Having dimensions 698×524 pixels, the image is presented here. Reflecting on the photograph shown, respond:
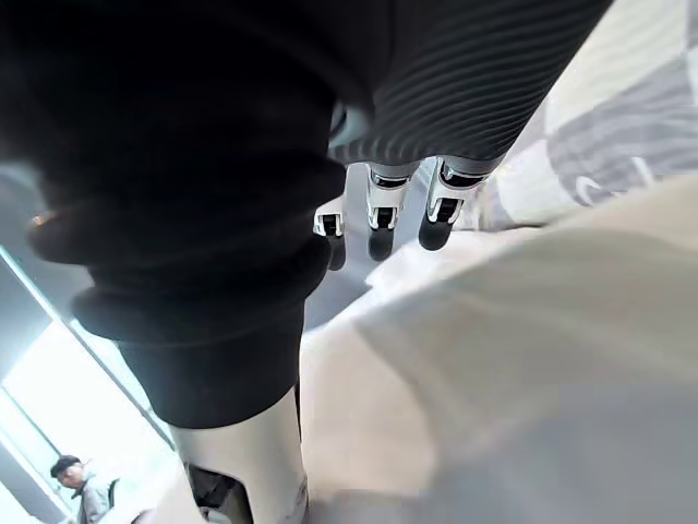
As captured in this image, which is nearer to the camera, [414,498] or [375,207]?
[414,498]

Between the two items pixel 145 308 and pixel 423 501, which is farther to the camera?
pixel 423 501

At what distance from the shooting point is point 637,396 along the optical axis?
0.096 meters

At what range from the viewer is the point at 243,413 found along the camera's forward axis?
6.9cm

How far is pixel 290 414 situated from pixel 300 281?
0.036 m

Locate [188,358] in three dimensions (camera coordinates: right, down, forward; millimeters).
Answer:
(-28, 15, 61)

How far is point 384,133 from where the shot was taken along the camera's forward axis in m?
0.076

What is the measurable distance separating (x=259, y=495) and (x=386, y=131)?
3.59 inches

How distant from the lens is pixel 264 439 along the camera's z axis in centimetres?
7.5

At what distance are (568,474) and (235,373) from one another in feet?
0.302

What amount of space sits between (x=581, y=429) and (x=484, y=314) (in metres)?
0.060

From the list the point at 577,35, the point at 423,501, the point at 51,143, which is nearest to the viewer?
the point at 51,143

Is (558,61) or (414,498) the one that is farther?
(414,498)

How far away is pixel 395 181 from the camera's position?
0.463ft

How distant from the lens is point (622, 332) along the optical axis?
0.378 feet

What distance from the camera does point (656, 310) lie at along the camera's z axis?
0.116 meters

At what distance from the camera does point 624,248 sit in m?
0.205

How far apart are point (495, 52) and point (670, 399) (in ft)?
0.340

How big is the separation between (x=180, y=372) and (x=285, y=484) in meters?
0.044

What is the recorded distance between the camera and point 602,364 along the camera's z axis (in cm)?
10.9

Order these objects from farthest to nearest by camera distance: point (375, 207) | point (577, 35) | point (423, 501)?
point (375, 207) > point (423, 501) > point (577, 35)

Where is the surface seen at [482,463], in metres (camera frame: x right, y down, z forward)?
(0.043, 0.057, 0.101)

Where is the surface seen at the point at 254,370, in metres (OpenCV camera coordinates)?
(-0.017, 0.019, 0.067)
